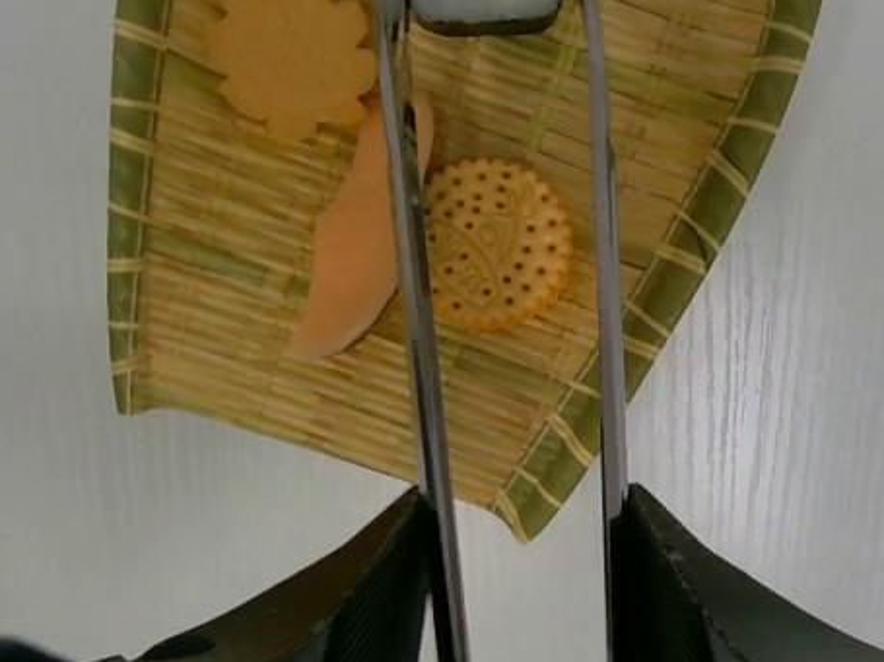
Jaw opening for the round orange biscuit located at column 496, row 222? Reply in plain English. A grasp on the round orange biscuit located at column 496, row 222 requires a jaw opening of about 0.039 meters.
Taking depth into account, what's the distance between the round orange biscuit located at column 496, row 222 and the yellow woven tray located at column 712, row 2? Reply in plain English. From the round orange biscuit located at column 496, row 222 to the yellow woven tray located at column 712, row 2 it is 0.081 meters.
